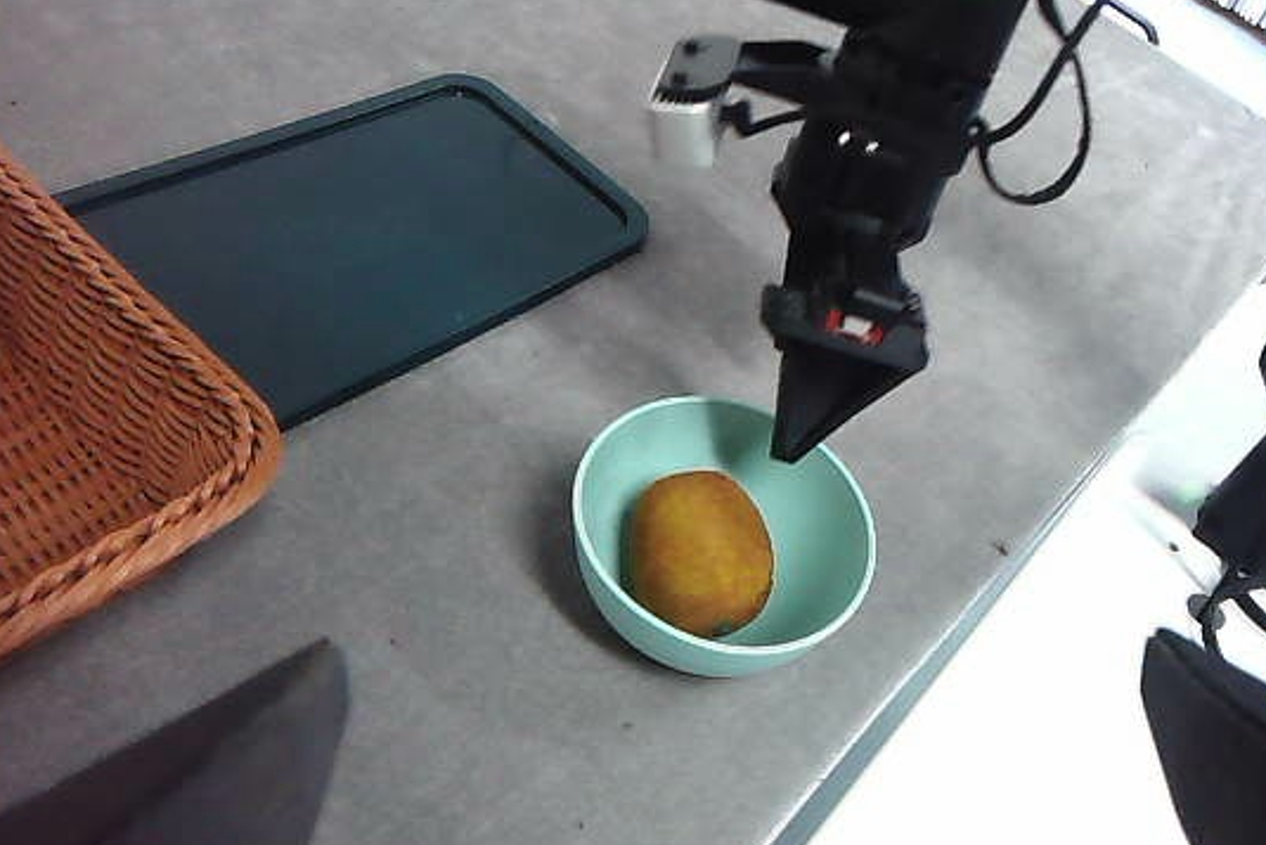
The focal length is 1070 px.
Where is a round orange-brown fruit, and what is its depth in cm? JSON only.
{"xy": [701, 547], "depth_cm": 41.2}
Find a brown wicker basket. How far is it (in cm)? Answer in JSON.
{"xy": [124, 446], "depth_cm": 40.2}
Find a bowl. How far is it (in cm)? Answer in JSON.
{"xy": [812, 505], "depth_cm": 45.3}
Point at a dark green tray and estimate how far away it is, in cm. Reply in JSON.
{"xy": [339, 244], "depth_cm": 52.3}
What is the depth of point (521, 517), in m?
0.454
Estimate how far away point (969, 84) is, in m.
0.368
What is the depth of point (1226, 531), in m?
0.542
